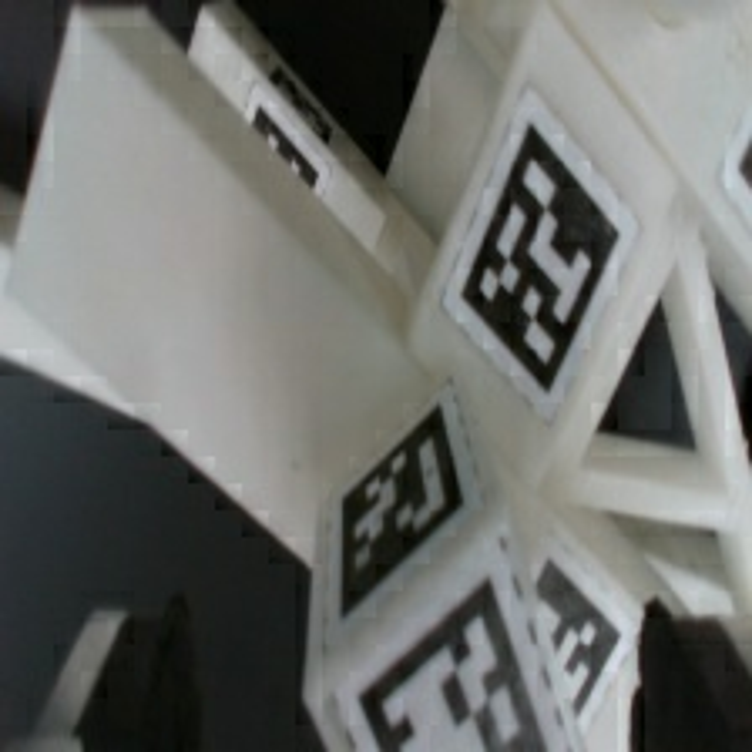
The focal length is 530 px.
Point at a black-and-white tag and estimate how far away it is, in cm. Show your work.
Location: (545, 240)
Opposite edges: (472, 226), (614, 288)
Apparent size = √((614 - 472)² + (288 - 226)²) = 155 px
Actual size ≈ 2.6 cm
Distance = focal length × actual size / apparent size = 530 × 2.6 / 155 = 8.9 cm
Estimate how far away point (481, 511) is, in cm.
6.9
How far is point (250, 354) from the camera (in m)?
0.092
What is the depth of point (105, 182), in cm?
8.5
